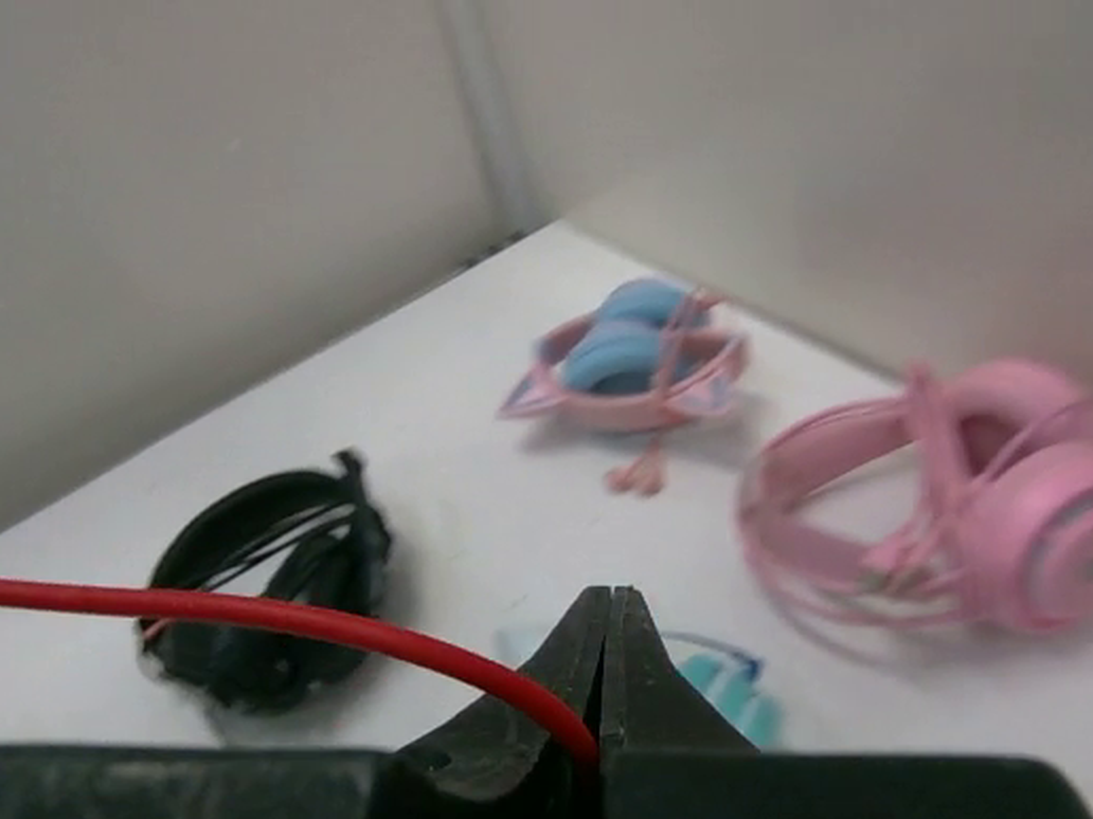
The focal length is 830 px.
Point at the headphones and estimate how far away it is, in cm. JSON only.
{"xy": [1022, 534], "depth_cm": 40.7}
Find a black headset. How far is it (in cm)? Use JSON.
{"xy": [246, 657], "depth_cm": 45.0}
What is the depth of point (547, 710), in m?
0.086
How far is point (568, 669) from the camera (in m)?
0.102
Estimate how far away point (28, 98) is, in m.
0.583
